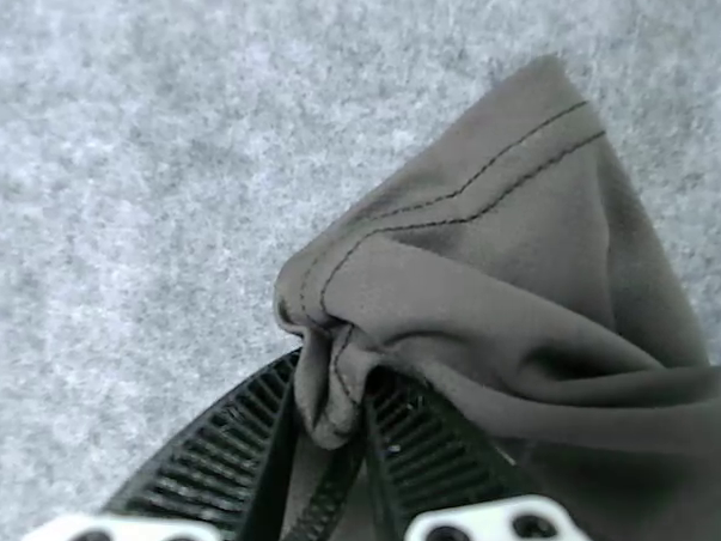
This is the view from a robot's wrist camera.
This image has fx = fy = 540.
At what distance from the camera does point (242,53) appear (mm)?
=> Around 102 millimeters.
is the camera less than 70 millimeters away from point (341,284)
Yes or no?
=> No.
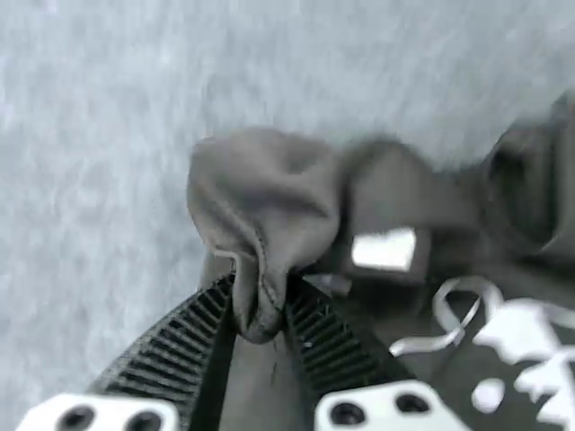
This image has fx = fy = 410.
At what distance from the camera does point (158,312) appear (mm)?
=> Around 144 millimeters.
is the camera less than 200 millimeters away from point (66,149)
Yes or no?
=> Yes.
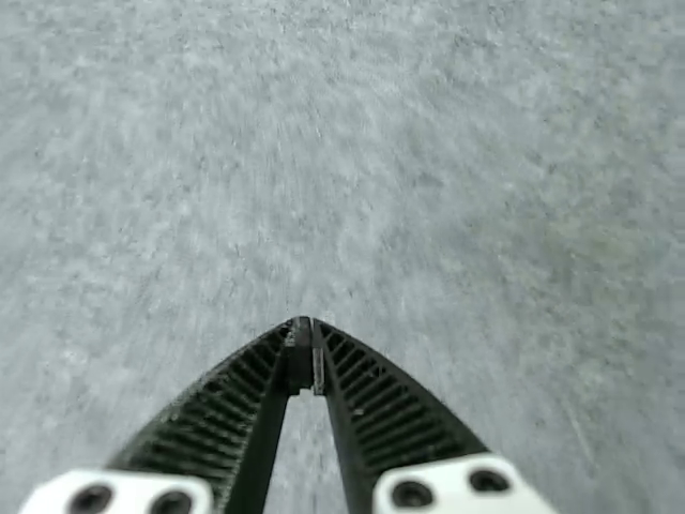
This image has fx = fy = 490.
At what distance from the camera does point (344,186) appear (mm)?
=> Around 237 millimeters.
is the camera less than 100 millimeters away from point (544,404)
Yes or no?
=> No.
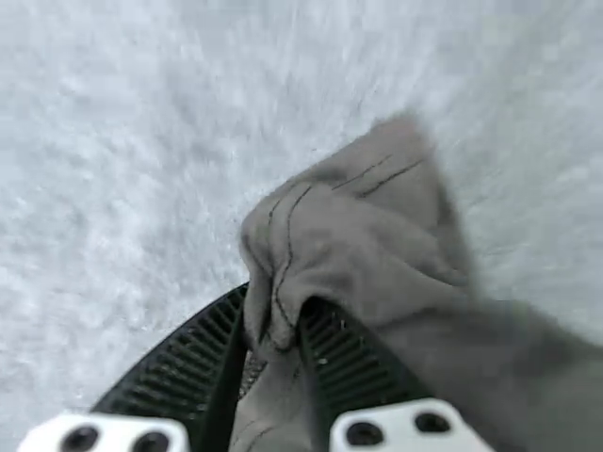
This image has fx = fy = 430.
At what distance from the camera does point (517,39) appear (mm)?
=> Around 136 millimeters.
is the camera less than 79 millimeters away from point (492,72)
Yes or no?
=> No.
